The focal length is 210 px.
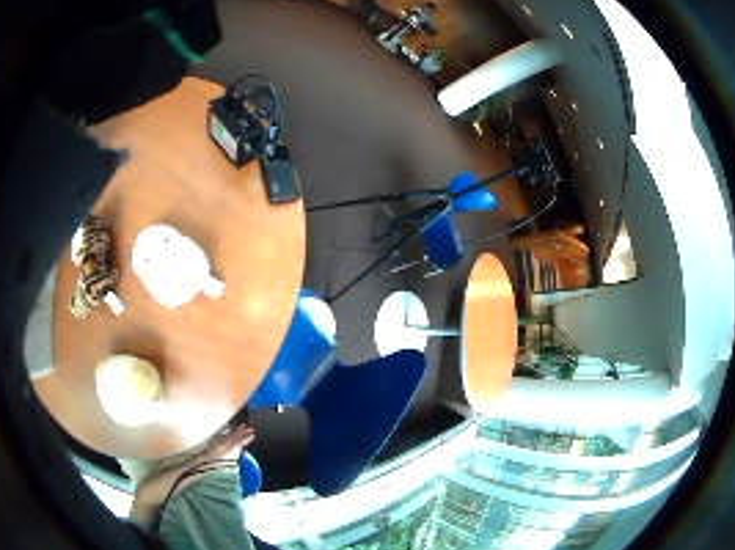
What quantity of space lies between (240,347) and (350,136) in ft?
4.606

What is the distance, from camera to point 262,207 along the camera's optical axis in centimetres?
39.1

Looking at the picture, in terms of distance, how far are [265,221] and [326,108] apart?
1273mm

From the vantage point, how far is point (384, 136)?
1383mm

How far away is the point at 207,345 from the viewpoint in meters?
0.304

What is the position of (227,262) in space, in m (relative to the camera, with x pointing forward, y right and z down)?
(0.343, -0.264, -0.022)

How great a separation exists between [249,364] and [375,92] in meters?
2.064

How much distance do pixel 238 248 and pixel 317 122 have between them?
119.8 cm

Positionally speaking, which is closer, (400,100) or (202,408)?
(202,408)

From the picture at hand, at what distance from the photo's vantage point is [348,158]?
1.205 meters

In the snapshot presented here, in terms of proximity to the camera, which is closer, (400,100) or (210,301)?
(210,301)

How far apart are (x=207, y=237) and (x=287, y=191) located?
0.610 feet

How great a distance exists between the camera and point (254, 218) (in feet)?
1.245

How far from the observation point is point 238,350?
1.101 feet

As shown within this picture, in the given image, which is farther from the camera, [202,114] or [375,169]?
[375,169]

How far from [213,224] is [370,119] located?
1508mm

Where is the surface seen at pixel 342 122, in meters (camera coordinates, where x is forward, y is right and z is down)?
(1.205, -0.167, -1.048)

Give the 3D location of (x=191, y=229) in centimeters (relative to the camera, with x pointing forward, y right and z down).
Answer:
(30.6, -33.0, -8.3)

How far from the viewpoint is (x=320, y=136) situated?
43.84 inches

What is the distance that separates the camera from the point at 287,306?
40.3 centimetres

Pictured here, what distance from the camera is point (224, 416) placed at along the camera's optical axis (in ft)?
0.951
